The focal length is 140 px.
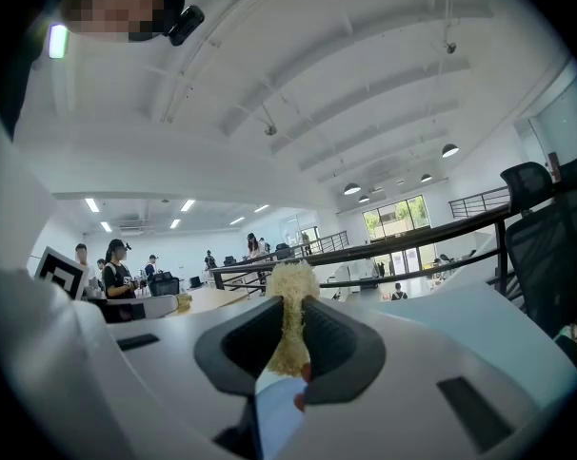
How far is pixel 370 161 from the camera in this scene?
13.917 feet

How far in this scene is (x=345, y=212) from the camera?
19.909 ft

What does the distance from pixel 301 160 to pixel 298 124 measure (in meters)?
1.529

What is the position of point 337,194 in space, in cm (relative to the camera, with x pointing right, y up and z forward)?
(233.7, 169.8, 639.1)

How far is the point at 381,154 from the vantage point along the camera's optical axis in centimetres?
399.2

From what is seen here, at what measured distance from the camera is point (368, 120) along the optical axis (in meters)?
2.735

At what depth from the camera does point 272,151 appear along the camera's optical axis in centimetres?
357.9

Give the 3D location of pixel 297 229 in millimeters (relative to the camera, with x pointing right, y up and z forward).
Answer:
(366, 20, 5718)

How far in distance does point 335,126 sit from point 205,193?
11.109ft

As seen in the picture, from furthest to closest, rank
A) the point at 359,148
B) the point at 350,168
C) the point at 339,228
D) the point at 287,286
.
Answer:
the point at 339,228
the point at 350,168
the point at 359,148
the point at 287,286

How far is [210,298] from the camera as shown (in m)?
1.316

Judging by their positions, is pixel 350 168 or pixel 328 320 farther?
pixel 350 168

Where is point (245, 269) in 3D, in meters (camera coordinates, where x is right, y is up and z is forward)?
(-0.478, -0.438, 1.510)

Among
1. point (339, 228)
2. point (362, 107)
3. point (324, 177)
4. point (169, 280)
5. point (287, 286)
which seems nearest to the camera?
point (287, 286)

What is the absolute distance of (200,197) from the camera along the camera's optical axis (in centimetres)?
217.5

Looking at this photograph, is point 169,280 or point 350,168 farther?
point 350,168

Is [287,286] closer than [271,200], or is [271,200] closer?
[287,286]

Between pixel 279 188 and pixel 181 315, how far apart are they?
3529mm

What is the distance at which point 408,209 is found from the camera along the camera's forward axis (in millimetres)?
4942

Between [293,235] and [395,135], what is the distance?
507.4 cm

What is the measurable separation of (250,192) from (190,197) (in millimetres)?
1300

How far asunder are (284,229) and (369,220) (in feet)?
12.685

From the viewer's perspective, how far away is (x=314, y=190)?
5287 mm
